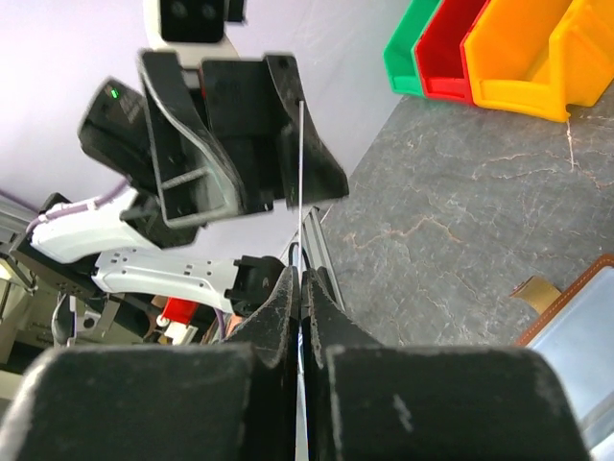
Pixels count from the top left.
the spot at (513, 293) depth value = 11.8 in
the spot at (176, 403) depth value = 1.2 in
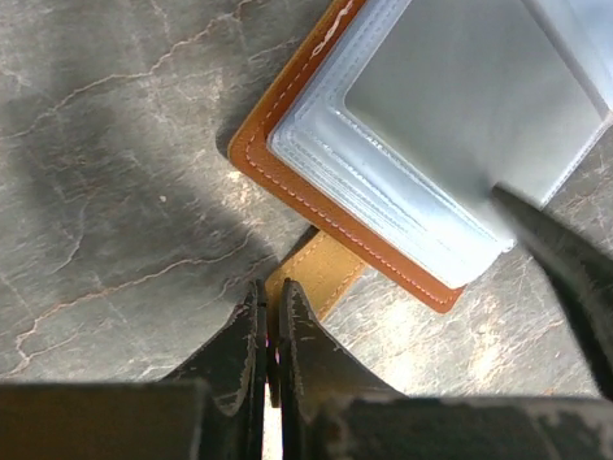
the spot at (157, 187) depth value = 5.0 in
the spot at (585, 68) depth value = 6.1 in
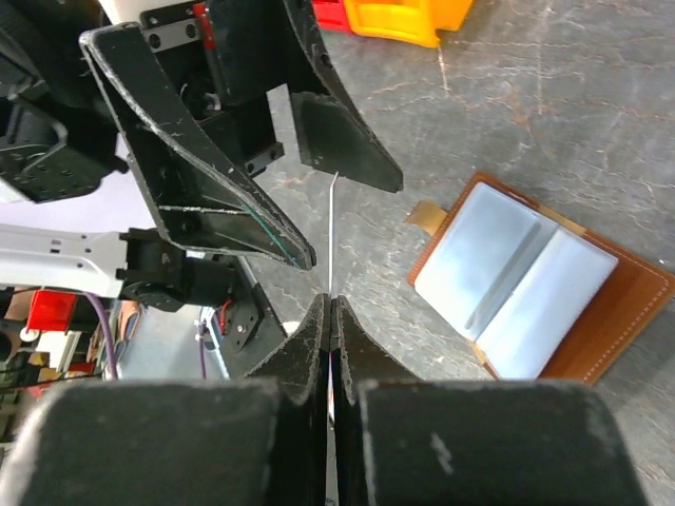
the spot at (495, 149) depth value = 12.0 in
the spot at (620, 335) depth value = 8.8 in
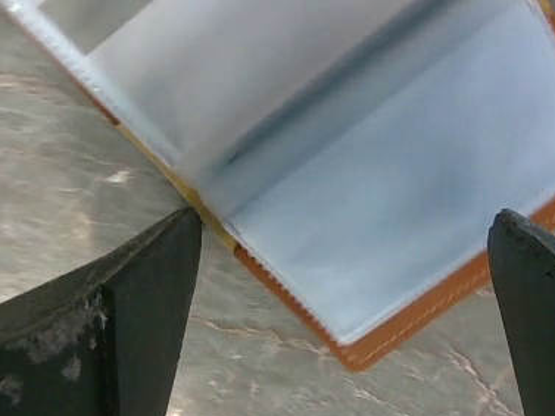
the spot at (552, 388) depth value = 4.0 in
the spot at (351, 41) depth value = 5.0 in
